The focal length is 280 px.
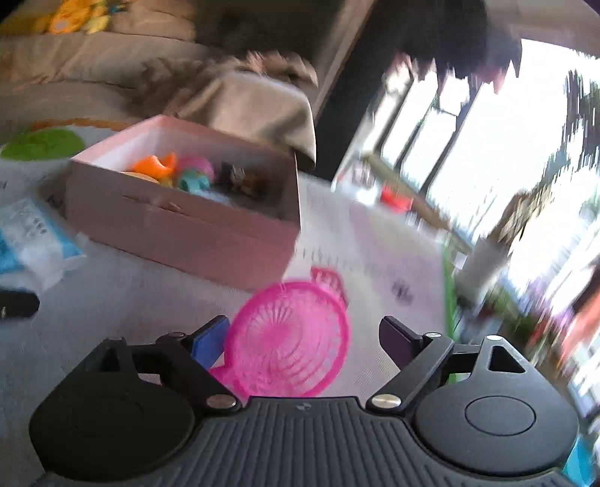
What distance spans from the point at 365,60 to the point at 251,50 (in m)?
0.552

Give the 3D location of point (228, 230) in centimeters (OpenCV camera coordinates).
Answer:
(-5.2, -1.6, 19.0)

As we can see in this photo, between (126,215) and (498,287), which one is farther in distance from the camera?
(498,287)

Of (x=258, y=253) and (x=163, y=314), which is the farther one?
(x=258, y=253)

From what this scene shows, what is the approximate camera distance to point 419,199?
262.9 centimetres

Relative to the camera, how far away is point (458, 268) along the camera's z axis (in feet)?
5.839

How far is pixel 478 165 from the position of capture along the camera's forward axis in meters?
2.190

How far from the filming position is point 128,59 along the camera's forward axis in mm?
853

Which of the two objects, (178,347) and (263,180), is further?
(263,180)

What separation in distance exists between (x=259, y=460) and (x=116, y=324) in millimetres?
156

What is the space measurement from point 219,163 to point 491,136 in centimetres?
268.7

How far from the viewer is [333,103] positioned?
3.436ft

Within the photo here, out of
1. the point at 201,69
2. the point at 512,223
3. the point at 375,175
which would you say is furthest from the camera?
the point at 375,175

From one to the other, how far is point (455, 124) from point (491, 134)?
1.656ft

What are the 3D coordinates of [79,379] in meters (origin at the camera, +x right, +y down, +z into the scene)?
(-0.059, 0.034, 0.050)

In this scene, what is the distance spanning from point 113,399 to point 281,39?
146.6 cm

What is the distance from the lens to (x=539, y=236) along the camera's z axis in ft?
4.558

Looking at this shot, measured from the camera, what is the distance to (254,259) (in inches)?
8.10

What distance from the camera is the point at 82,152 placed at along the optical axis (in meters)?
0.160

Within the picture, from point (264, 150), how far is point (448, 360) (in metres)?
0.328

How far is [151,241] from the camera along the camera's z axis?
0.190 m

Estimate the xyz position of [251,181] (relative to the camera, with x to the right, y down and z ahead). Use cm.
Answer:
(-6.5, -9.1, 34.1)

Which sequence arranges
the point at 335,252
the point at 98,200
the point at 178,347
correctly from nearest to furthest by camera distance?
the point at 178,347 < the point at 98,200 < the point at 335,252
